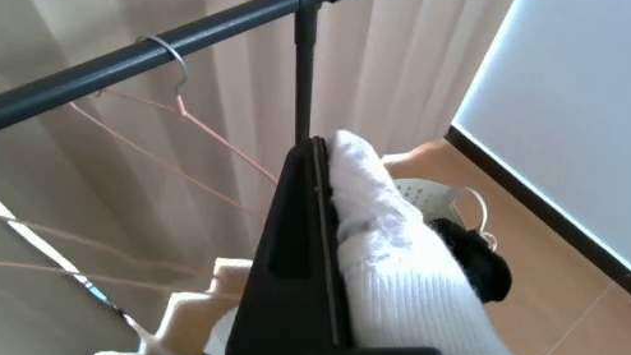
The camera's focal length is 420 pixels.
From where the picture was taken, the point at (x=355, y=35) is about 37 inches away.
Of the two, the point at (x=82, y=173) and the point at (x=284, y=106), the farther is the point at (x=284, y=106).
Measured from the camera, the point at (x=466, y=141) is 69 inches away.
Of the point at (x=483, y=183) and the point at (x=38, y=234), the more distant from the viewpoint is the point at (x=483, y=183).
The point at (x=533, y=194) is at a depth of 64 inches.
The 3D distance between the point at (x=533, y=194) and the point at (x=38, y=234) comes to 63 inches.
